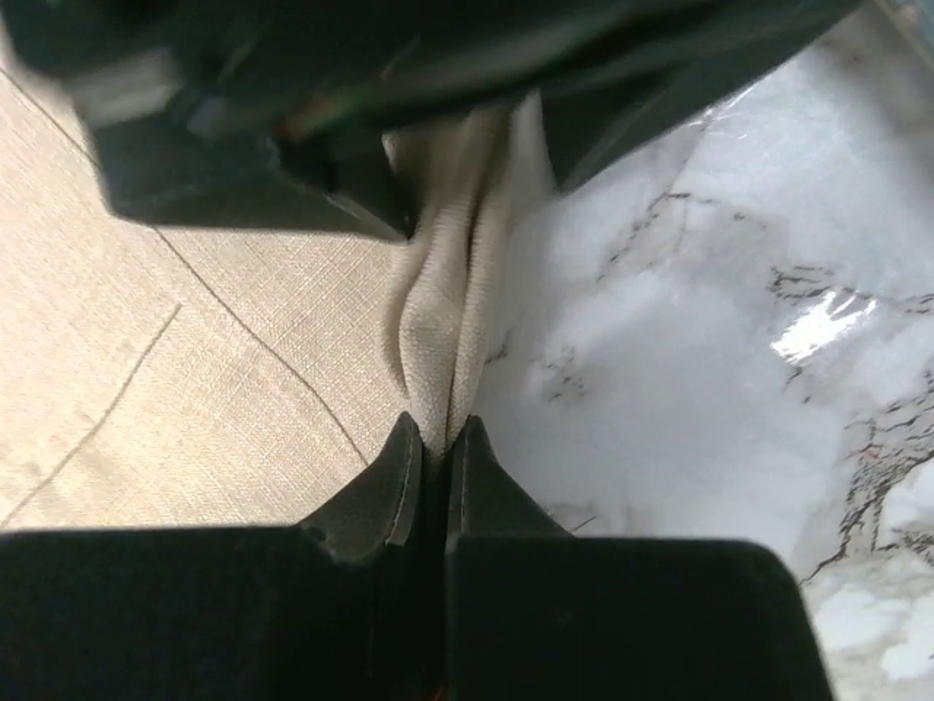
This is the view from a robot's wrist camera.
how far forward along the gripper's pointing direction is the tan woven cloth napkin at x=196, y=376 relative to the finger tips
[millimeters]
31 millimeters
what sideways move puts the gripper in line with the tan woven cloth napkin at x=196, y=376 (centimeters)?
8.1 centimeters left
